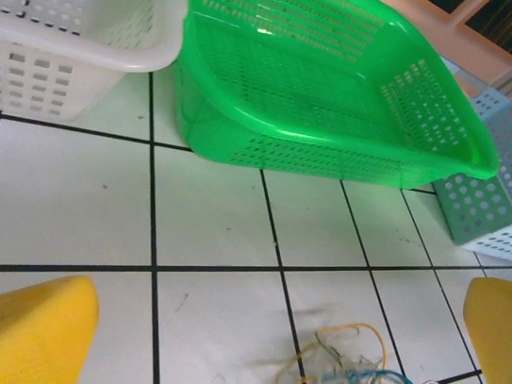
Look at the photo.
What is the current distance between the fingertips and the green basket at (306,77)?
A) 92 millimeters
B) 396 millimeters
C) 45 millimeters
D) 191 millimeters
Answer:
B
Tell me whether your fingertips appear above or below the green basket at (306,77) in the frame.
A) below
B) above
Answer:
A
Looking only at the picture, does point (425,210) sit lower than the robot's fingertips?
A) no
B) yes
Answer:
A
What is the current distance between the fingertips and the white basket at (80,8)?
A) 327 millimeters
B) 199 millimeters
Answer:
A
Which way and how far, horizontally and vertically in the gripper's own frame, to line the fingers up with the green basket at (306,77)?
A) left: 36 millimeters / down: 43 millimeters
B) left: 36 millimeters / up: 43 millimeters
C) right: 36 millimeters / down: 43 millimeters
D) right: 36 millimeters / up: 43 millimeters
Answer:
C
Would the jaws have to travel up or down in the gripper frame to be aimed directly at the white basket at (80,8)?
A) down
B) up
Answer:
B
